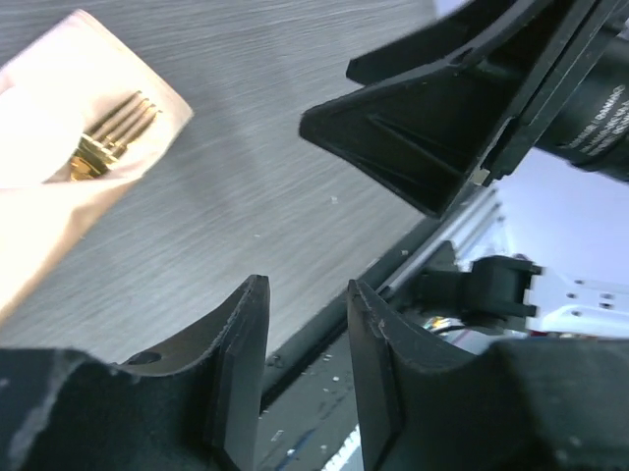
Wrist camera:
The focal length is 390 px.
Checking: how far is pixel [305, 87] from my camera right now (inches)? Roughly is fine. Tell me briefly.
Along the camera's viewing axis, pixel [305, 87] is 16 in out.
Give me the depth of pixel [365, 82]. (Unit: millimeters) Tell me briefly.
Pixel [365, 82] appears at a camera distance of 254 mm.
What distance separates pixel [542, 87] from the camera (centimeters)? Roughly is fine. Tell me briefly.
Measured from the camera, pixel [542, 87] is 13 cm away.
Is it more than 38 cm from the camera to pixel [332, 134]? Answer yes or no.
no
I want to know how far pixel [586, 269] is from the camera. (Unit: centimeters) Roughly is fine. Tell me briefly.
Looking through the camera, pixel [586, 269] is about 69 cm away.
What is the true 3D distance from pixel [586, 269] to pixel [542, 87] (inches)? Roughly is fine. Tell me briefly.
The vector from pixel [586, 269] to pixel [542, 87] has a length of 28 in.
